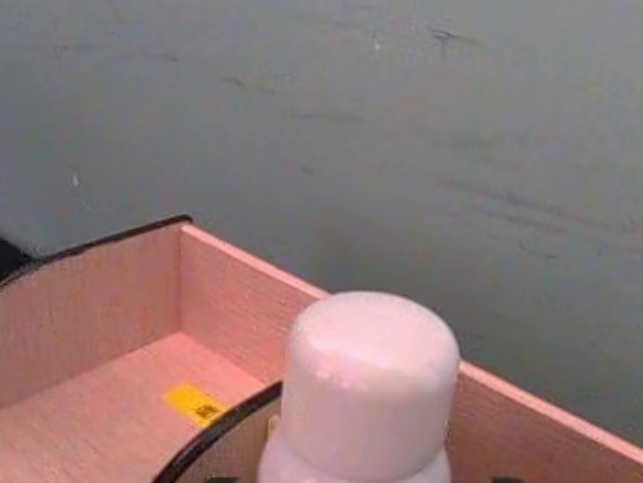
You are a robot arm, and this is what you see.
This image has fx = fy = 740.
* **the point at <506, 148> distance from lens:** 30.1 cm
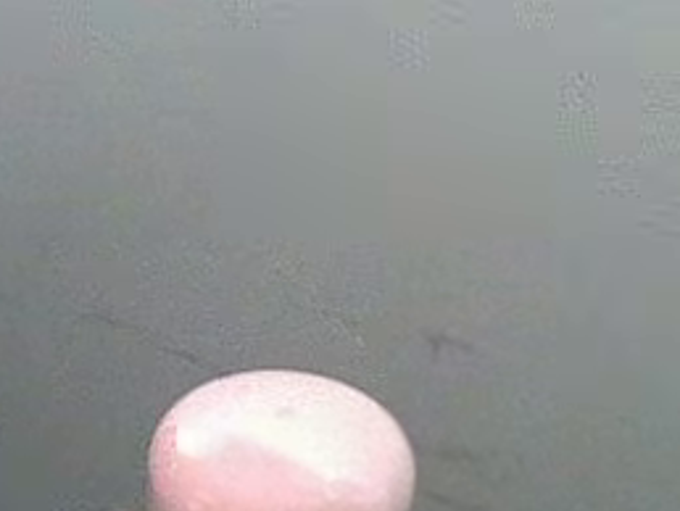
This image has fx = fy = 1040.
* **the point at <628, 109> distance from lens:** 34.3 cm
